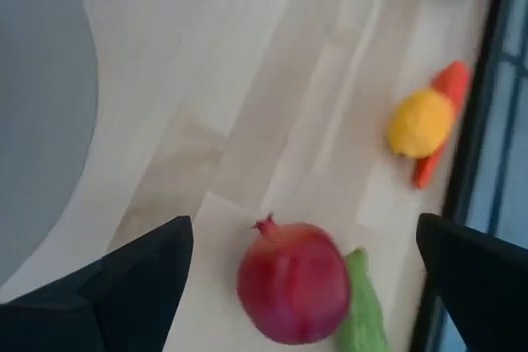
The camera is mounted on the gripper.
Quick one: the lemon narrower than 22 mm?
no
If the lemon stays put, which way does the red fruit seen at 293,289 go to reach it, right or left?
right
Does the red fruit seen at 293,289 lie closer to the camera than the lemon, or farther from it?
closer
In the image, going from the lemon to the red fruit seen at 293,289, is the direction up or down?
down
